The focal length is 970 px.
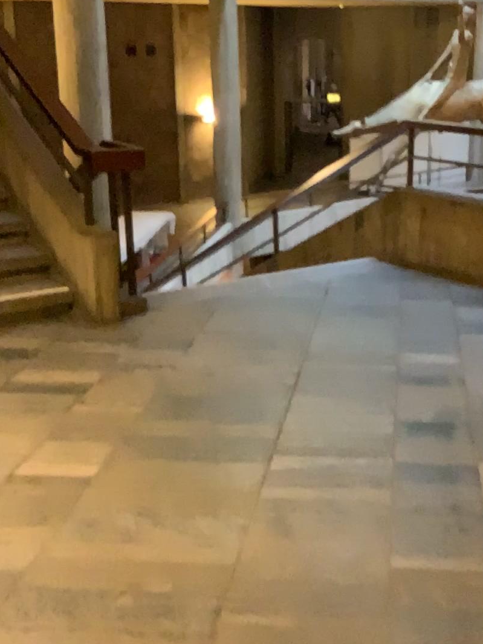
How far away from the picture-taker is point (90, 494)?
11.0ft

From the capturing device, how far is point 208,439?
376 cm

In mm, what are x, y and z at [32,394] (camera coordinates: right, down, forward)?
(-898, 313, 4267)

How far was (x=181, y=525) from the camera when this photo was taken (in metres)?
3.10

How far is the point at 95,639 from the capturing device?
2.55 meters

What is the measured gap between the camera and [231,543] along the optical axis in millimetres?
2979

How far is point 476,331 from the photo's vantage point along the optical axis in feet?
15.8

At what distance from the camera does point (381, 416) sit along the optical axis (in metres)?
3.91

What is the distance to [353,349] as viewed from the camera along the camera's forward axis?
15.3 ft

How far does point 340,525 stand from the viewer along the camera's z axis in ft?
10.1
